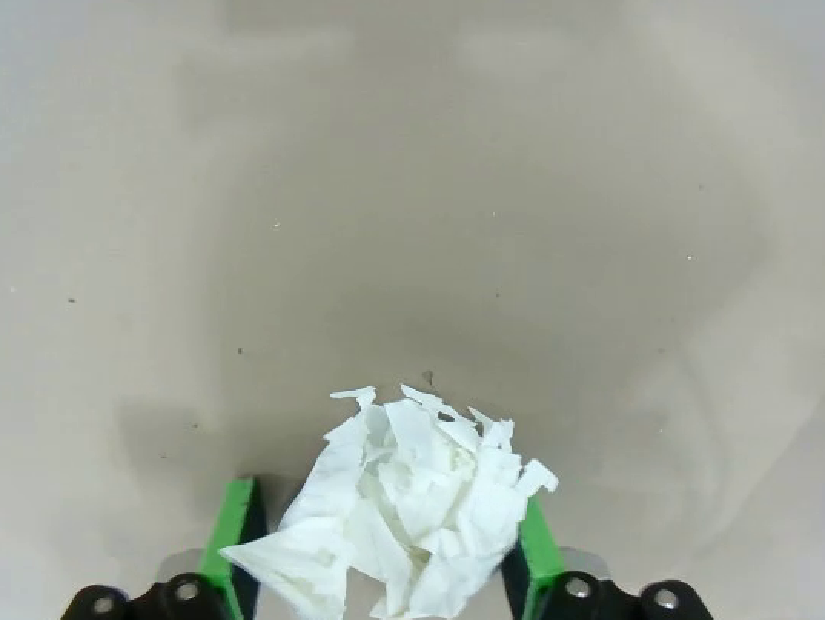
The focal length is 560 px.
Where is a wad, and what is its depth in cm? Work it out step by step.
Pixel: (400, 516)
Opposite edges: (318, 457), (486, 582)
Size in pixels = sqrt((486 - 318)^2 + (582 - 457)^2) = 209 px
Actual size: about 4.9 cm
Depth = focal length * actual size / size in pixels = 560 * 4.9 / 209 = 13.1 cm
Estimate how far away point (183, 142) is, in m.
0.097
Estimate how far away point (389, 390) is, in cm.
12.7
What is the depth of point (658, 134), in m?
0.098
